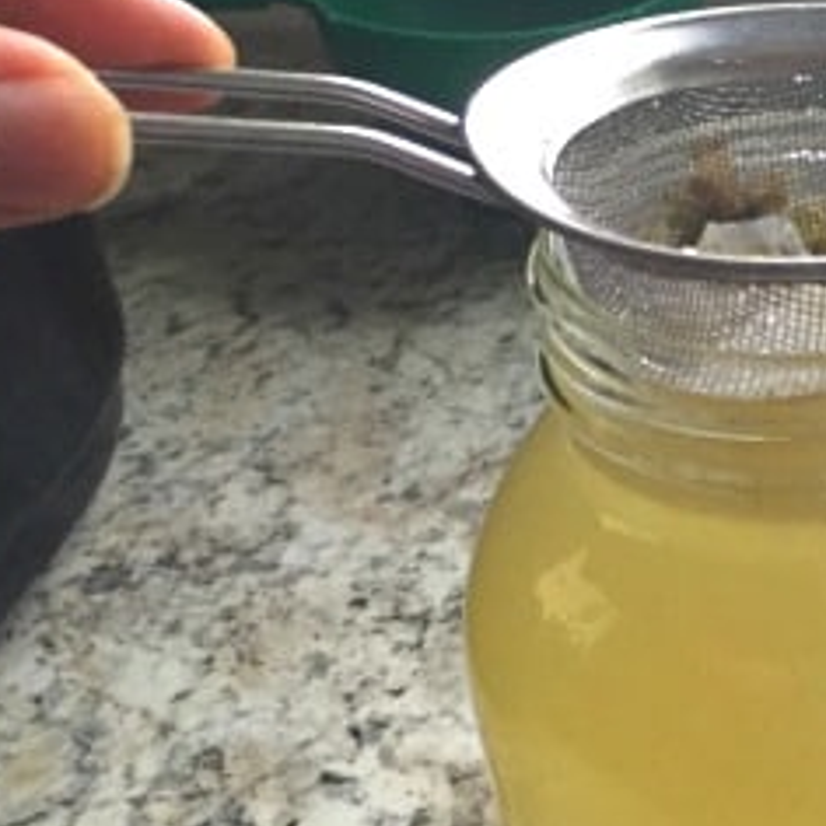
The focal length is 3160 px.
The strainer rim located at [806, 47] appears at a camera distance of forty-three centimetres.
The direct distance between the strainer handle located at [309, 138] and the fine mesh strainer located at [750, 152] works out to eight centimetres.
